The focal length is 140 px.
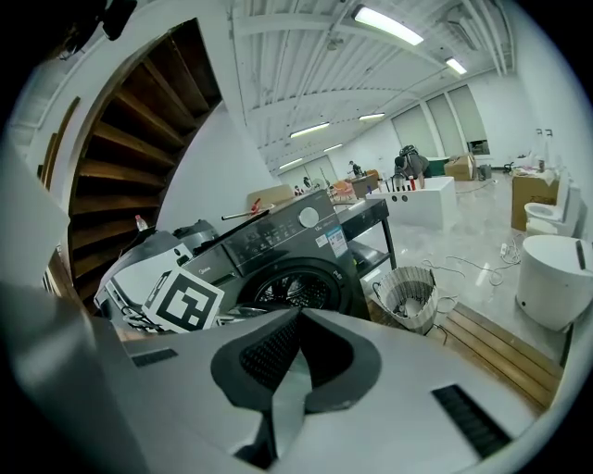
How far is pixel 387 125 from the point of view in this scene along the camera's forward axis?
4602mm

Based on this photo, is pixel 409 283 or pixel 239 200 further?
pixel 239 200

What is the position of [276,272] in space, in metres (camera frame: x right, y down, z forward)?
(-0.071, 0.119, 0.488)

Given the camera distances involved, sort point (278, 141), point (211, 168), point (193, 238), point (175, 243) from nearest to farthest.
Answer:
point (175, 243) → point (193, 238) → point (211, 168) → point (278, 141)

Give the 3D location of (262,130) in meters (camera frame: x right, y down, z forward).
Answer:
(-0.895, -2.871, 3.115)

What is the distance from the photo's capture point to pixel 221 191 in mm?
1744

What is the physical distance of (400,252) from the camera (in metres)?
1.790

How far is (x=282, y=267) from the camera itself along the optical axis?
487 millimetres

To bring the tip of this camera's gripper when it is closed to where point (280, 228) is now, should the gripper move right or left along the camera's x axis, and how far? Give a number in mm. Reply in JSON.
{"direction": "left", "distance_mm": 46}

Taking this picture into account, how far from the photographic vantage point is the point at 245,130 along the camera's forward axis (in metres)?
2.032

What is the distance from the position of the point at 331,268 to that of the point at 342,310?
261 millimetres

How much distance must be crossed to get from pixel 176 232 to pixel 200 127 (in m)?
1.510

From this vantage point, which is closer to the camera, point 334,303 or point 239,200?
point 334,303

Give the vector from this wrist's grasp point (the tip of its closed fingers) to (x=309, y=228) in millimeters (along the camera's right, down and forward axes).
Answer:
(53, -91, 372)

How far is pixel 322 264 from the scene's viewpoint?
0.524 meters

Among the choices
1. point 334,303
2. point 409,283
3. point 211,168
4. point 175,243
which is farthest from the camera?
point 211,168

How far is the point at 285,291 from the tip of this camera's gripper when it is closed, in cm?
106.8

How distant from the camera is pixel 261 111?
86.46 inches

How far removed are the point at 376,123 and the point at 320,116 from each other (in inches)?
148.80

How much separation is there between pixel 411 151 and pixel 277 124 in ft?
10.717

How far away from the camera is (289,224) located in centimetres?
45.7

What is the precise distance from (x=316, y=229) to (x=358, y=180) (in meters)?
5.444

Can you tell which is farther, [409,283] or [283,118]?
[283,118]

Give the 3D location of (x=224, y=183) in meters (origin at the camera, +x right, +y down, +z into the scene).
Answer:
(-0.997, -0.774, 1.750)

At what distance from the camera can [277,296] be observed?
1078mm

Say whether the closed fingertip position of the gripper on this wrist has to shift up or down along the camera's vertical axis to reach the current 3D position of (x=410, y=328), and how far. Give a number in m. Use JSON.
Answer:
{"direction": "down", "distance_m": 0.494}

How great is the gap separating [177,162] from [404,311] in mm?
2992
